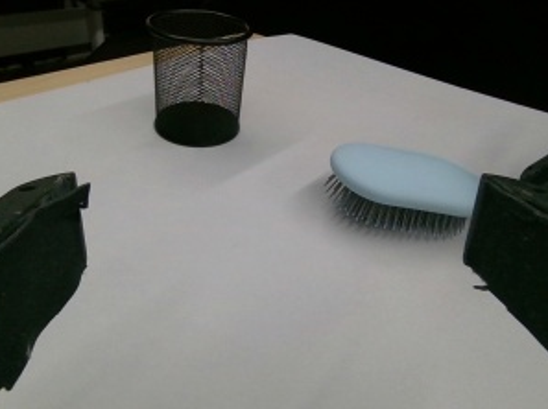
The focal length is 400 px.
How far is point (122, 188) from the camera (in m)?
0.31
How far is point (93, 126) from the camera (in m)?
0.38
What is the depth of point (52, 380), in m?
0.18
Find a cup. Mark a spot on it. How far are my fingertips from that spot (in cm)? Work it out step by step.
Where the fingertips would meet: pixel (284, 195), depth ≈ 11.2 cm
Cup: pixel (203, 94), depth ≈ 33.5 cm
Forward = object depth - fingertip depth = 33.5 - 11.2 = 22.3 cm
Right of the fingertips ≈ -4.8 cm
Down from the fingertips ≈ -8.0 cm
Total distance = √(forward² + right² + down²) = √(22.3² + (-4.8)² + (-8.0)²) = 24.2 cm
